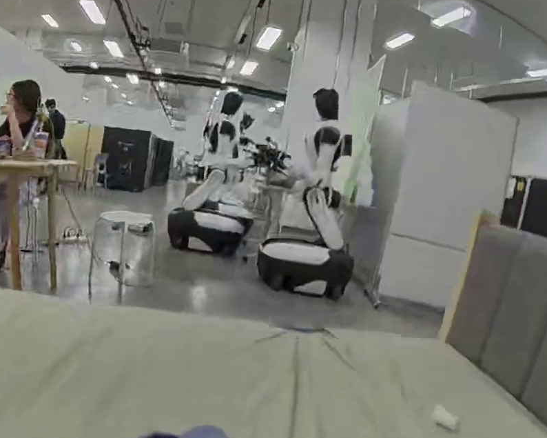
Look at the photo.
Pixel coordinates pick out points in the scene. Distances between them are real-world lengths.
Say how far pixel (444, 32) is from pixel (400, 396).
approx. 8.41 m
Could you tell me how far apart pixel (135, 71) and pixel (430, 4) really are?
approx. 6.07 m
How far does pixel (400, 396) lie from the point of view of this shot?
approx. 0.64 m
